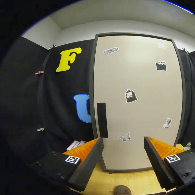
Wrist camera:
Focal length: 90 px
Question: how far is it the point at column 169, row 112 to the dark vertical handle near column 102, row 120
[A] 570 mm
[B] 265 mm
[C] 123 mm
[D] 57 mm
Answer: B

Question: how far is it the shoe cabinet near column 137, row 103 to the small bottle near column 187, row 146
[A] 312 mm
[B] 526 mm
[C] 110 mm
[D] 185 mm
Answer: B

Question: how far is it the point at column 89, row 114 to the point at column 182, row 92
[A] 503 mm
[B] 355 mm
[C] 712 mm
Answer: C

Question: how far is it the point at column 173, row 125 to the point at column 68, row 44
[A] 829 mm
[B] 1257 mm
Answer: B

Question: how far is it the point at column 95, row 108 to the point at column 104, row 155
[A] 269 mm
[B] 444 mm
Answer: A

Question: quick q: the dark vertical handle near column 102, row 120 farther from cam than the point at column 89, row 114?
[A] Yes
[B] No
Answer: B

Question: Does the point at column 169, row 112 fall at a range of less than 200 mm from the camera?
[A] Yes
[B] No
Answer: B

